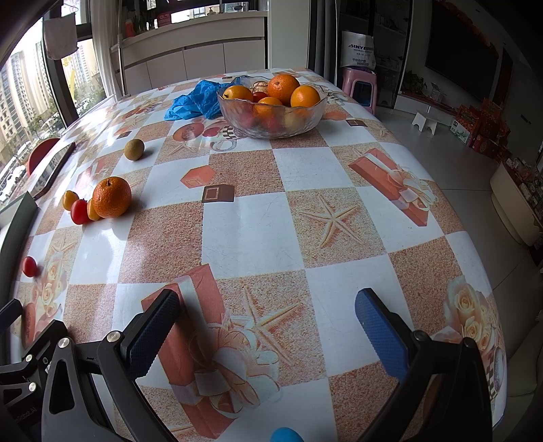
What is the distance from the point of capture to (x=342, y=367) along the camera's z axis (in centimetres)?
9.0

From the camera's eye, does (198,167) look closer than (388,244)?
No

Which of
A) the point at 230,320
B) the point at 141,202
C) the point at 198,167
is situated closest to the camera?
the point at 230,320

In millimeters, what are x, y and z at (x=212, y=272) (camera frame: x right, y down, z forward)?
(-33, 25, 124)

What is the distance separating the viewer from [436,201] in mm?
151

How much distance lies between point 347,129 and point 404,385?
260 mm

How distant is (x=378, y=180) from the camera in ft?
0.560

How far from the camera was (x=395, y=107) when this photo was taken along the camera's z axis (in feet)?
5.308

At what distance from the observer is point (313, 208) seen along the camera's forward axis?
15.3 centimetres

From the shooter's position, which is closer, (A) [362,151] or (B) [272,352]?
(B) [272,352]

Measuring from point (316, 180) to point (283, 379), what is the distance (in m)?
0.150

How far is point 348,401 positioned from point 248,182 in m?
0.171

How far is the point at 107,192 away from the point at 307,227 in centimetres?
15.9

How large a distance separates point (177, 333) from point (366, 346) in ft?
0.350

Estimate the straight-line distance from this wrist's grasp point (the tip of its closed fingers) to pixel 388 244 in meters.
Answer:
0.091

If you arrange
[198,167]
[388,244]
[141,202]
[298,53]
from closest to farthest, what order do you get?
[388,244] < [141,202] < [198,167] < [298,53]

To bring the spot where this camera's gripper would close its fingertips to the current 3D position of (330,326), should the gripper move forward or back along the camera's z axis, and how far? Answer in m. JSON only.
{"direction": "back", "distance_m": 0.025}

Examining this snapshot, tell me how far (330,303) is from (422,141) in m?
2.082

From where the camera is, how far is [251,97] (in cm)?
20.0

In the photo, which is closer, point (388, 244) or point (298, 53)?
point (388, 244)

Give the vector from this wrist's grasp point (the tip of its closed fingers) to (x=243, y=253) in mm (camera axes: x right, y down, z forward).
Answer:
(-16, -23, 2)

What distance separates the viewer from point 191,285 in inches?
4.65

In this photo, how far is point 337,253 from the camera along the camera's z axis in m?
0.131

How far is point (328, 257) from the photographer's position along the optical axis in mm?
129

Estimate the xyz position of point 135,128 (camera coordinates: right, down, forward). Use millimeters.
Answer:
(-215, -171, 263)

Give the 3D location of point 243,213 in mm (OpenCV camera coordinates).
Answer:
(-17, -14, 151)

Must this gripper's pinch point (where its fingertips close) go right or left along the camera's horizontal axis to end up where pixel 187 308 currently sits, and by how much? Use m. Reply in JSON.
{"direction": "left", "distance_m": 0.047}
